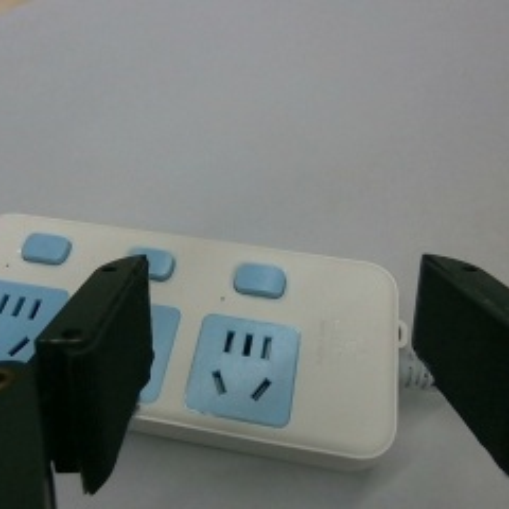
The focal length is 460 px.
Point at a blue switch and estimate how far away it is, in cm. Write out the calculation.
Pixel: (259, 278)
Edge pixels: (234, 281), (285, 281)
Apparent size = 285 - 234 = 51 px
Physical size ~ 1.8 cm
Distance = focal length * physical size / apparent size = 460 * 1.8 / 51 = 16.2 cm
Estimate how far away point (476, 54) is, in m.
0.288
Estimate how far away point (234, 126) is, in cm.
25.5
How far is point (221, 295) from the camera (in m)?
0.167
